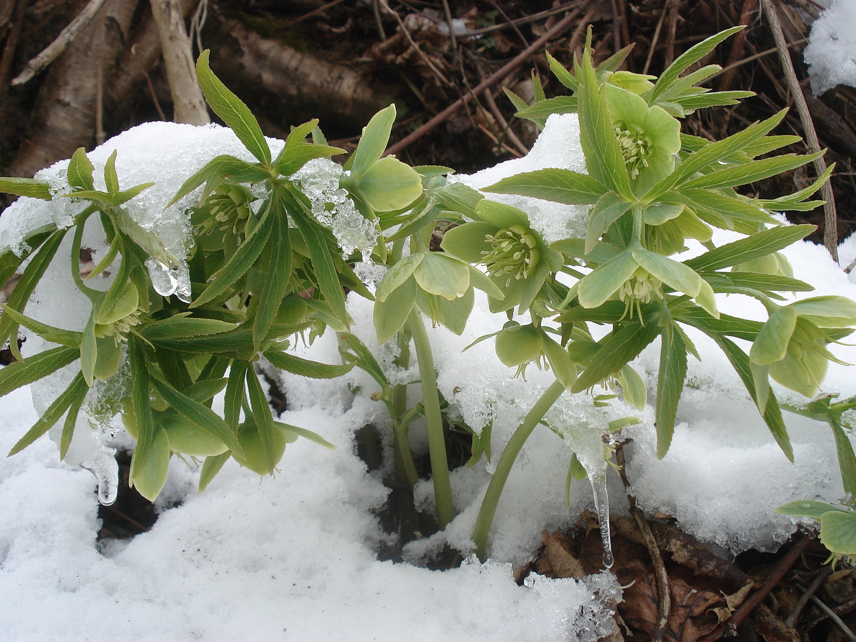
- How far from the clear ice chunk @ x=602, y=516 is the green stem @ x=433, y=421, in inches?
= 3.0
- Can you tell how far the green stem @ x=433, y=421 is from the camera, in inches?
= 11.4
